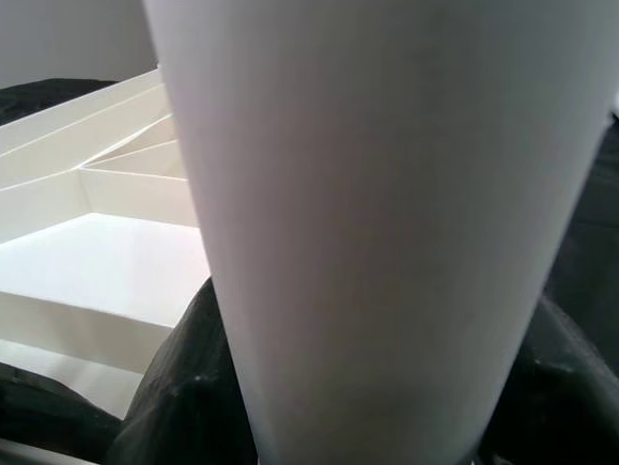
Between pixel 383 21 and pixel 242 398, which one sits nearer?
pixel 383 21

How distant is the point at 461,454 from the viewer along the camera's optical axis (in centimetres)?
6.1

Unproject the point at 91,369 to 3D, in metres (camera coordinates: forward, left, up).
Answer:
(0.187, 0.095, -0.060)

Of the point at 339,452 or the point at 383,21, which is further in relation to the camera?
the point at 339,452

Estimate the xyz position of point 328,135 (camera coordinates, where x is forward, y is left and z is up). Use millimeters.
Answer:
(44, -2, 10)

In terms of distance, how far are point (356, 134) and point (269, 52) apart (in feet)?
0.039

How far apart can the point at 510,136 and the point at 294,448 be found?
0.049 meters

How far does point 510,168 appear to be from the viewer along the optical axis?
0.151 ft

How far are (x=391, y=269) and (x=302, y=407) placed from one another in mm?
22

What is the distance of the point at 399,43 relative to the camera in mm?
39

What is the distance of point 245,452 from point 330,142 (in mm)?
48

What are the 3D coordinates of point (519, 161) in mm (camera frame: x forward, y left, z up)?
(46, -23, 8)

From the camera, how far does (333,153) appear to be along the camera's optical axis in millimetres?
45

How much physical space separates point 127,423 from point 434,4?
6.1 cm

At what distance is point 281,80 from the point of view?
4.3 cm

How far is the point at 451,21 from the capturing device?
0.037 metres

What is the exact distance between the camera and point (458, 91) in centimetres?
4.1

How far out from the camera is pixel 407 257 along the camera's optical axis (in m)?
0.050

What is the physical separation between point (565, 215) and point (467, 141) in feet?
0.075

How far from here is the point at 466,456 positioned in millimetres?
62

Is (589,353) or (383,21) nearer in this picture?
(383,21)
